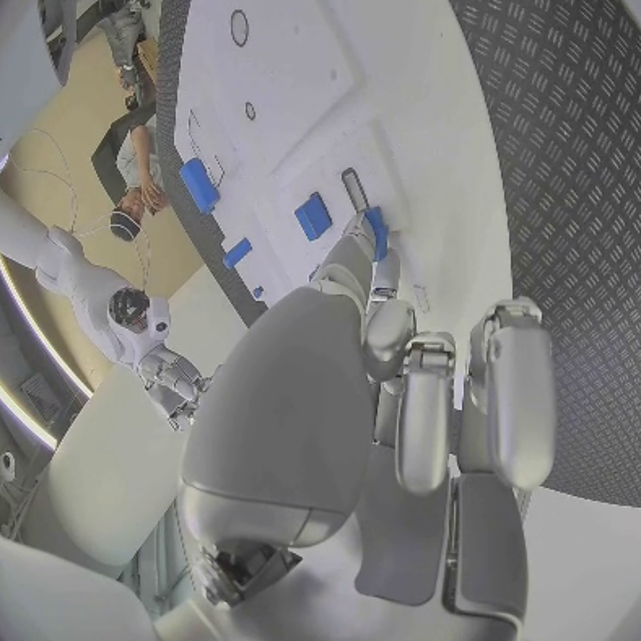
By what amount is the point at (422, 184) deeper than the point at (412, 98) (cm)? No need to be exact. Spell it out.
Two centimetres.

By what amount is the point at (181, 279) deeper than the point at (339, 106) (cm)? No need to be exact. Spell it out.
One hundred twenty centimetres.

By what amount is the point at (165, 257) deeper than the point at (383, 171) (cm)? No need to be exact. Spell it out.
One hundred eight centimetres.

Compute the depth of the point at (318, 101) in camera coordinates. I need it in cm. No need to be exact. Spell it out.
Ten centimetres.

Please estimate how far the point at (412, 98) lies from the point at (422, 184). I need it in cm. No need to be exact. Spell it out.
Four centimetres.

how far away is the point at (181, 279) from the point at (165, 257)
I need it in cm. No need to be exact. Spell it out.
Sixteen centimetres.

